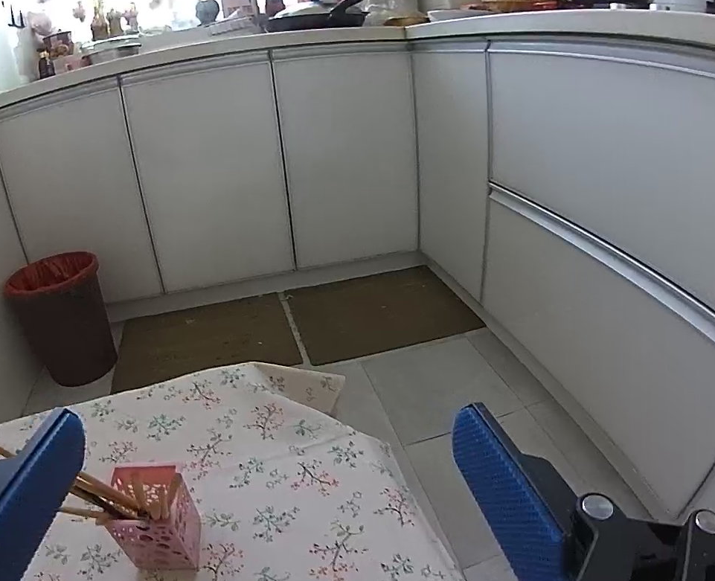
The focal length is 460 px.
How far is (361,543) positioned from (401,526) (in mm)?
46

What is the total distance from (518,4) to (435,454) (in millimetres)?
1195

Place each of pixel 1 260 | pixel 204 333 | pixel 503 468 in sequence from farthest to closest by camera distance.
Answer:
1. pixel 204 333
2. pixel 1 260
3. pixel 503 468

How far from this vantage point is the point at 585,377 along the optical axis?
786 millimetres

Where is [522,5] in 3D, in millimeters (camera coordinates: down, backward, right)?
(-800, -1077, 517)

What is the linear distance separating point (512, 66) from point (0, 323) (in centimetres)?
130.0

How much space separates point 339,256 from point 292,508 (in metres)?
1.005

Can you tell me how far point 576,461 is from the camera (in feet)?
2.596

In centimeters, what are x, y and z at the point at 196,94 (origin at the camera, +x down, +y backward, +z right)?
(-50.9, -104.8, -39.8)

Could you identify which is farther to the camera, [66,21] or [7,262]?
[66,21]

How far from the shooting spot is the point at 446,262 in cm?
130.6

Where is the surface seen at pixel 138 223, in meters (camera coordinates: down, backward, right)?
(-0.187, -1.150, -0.597)

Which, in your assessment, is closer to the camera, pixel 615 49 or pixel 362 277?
pixel 615 49

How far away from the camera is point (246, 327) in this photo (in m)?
1.249

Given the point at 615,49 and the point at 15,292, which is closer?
the point at 615,49

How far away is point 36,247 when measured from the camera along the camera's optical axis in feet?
3.510

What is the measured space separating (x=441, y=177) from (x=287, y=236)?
473mm

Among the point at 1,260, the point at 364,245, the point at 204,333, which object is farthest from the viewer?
the point at 364,245

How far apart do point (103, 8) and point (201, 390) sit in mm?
1546

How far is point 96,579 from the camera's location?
1.148 feet

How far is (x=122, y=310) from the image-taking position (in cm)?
126.1

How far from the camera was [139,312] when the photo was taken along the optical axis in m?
1.284

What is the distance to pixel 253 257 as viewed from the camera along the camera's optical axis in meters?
1.312
